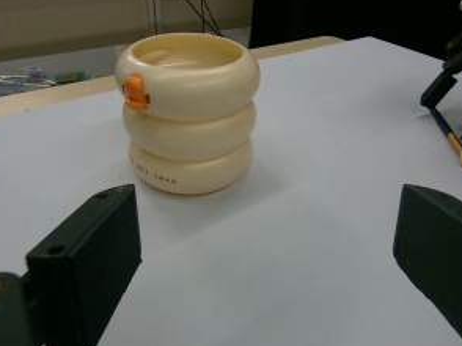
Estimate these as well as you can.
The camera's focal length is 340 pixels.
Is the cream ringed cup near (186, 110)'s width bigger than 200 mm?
no
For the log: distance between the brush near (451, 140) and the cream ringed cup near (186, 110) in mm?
287 mm
